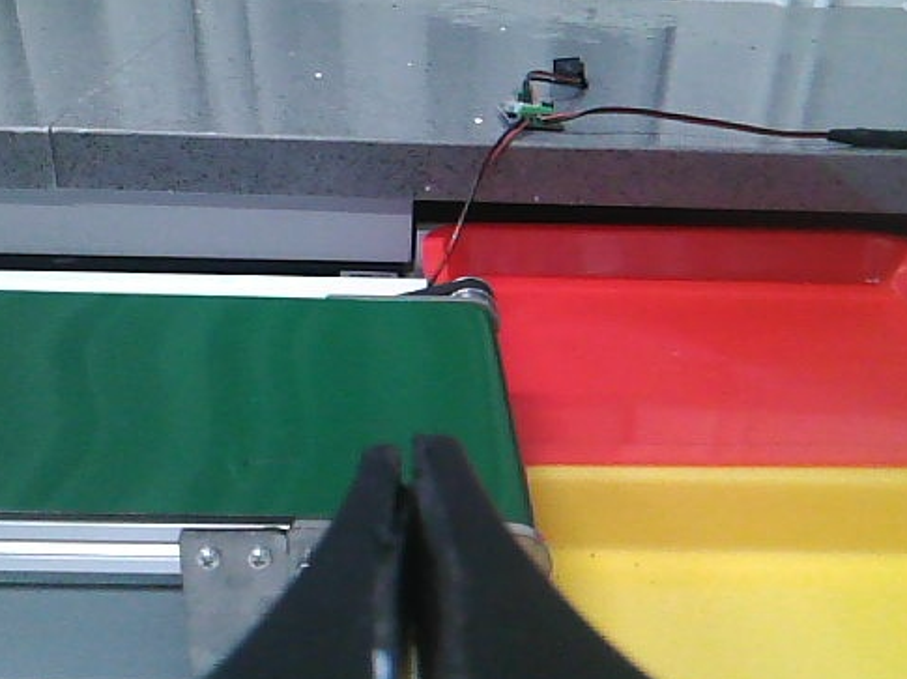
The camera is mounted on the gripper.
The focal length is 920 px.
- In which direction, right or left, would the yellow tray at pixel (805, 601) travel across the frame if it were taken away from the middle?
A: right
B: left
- A
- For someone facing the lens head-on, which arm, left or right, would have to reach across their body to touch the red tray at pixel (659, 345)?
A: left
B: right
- B
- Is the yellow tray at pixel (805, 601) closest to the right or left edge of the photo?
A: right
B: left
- A
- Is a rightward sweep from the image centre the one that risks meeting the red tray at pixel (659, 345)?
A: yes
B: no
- A
